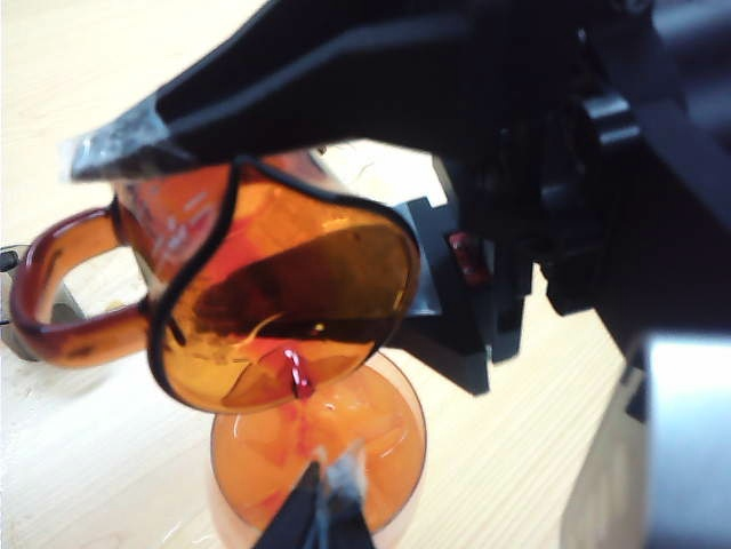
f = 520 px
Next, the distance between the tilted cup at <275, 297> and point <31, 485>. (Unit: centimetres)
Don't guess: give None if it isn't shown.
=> 30.2
